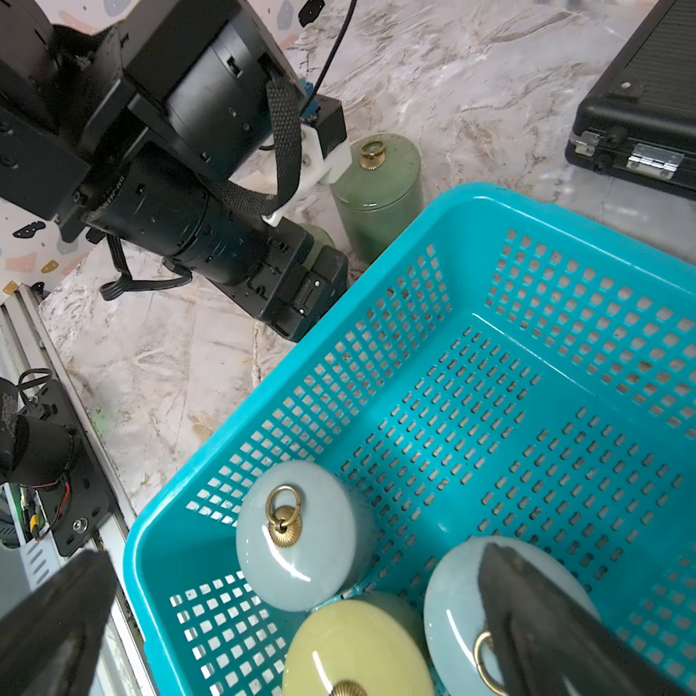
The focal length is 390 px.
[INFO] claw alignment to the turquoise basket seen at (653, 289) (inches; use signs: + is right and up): (8, 1)
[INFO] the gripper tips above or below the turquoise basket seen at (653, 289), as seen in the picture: below
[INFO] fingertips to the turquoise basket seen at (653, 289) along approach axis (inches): 6
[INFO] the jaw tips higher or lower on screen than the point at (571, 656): higher
